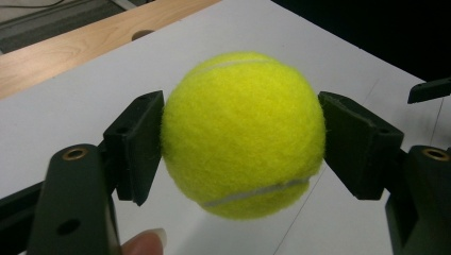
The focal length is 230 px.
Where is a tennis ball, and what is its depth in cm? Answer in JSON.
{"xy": [243, 133], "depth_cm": 8.0}
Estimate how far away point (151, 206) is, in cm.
19.7
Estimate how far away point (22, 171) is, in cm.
19.9
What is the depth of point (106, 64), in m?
0.291
